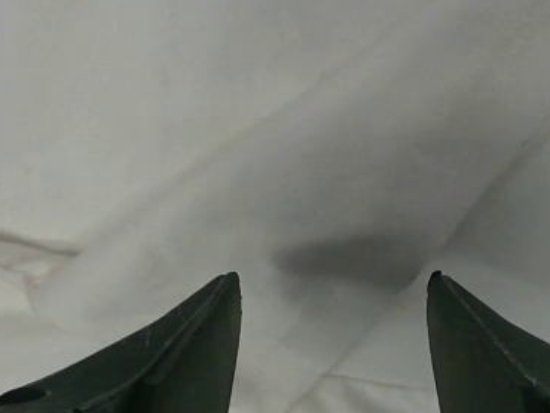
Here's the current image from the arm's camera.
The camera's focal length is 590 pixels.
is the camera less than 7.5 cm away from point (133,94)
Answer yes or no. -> No
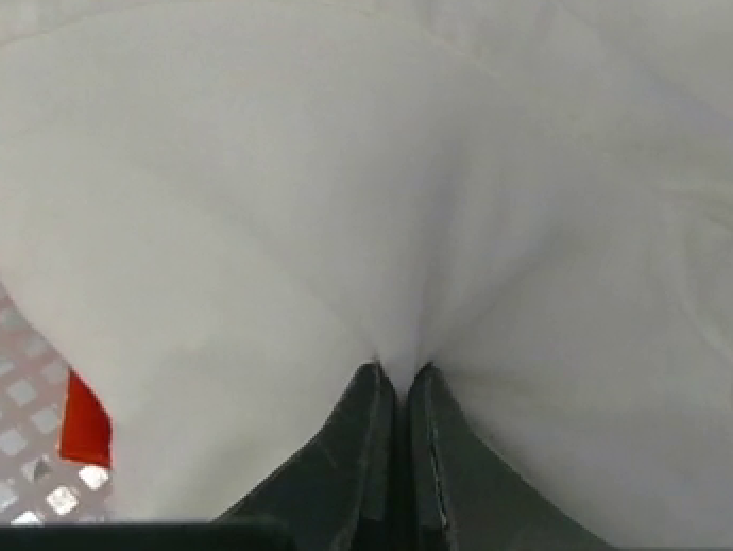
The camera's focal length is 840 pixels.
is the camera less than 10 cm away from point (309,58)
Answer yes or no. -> No
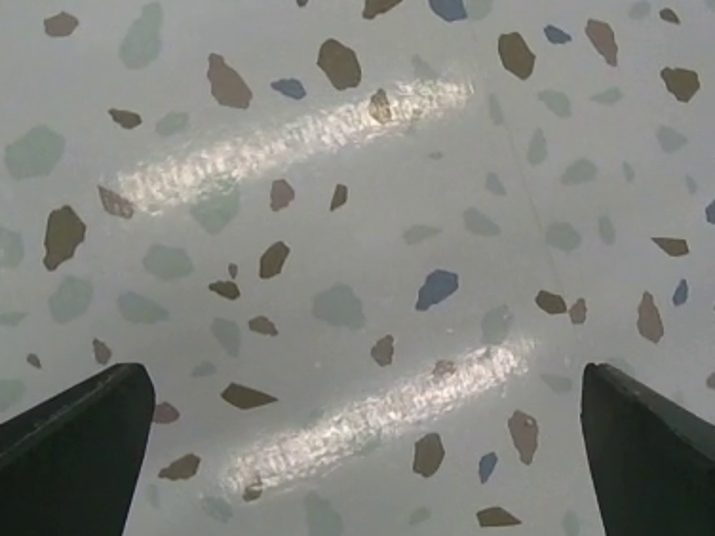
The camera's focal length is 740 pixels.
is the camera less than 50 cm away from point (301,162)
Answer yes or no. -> Yes
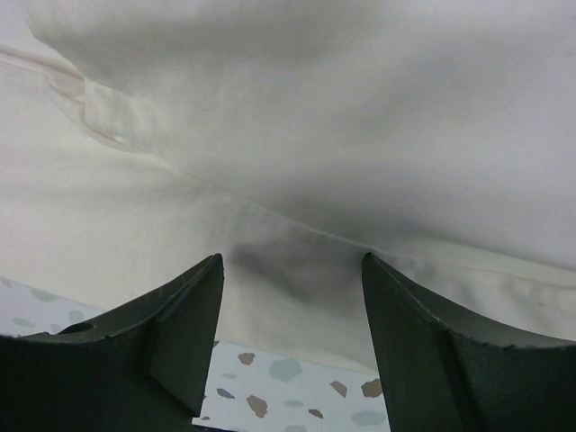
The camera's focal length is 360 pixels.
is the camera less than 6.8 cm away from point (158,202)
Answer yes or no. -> No
